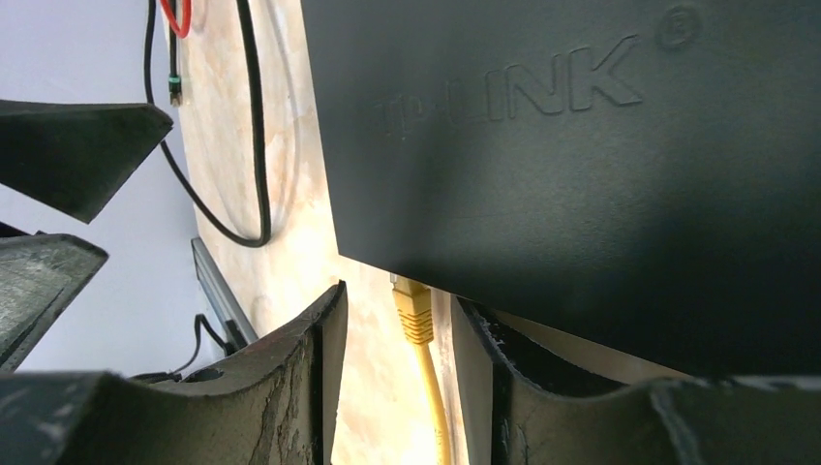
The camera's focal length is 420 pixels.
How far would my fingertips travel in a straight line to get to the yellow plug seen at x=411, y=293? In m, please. My estimate: 0.004 m.
